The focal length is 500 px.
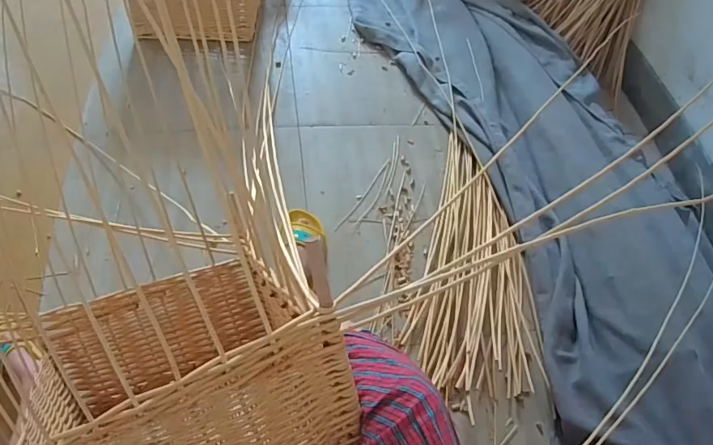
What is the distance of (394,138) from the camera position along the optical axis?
1.273 meters

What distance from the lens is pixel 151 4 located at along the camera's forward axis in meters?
1.355

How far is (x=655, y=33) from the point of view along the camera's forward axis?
1316 millimetres

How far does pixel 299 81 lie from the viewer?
1362 mm

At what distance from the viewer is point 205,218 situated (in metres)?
1.036

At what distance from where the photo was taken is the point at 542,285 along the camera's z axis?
3.499 ft

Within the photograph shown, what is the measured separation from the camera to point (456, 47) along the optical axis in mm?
1454

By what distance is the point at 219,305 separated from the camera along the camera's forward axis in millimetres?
867

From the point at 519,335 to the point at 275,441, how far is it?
0.633 meters

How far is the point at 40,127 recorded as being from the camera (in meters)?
1.149

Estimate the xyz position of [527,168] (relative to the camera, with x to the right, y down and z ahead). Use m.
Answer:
(0.435, -0.136, 1.212)

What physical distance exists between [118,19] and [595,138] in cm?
151.0

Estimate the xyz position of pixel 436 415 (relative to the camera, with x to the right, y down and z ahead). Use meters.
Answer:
(0.097, 0.226, 0.554)

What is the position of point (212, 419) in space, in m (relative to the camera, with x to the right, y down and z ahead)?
(-0.156, 0.219, 0.507)
